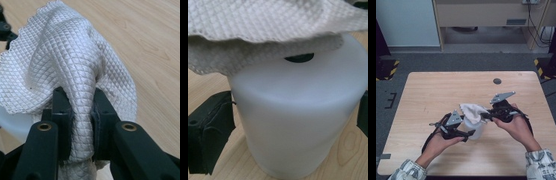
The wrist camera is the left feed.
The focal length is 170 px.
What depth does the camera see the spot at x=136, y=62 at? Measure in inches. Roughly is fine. Maybe 12 in.
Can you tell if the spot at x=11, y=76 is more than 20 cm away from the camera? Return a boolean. false
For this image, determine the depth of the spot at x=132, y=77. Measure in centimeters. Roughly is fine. I'd say 28 cm.
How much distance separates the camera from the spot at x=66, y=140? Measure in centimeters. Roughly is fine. Somewhere near 8 cm.
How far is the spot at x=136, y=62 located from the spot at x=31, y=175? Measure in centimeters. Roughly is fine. Estimated: 28 cm.
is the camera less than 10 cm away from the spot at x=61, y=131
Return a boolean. true
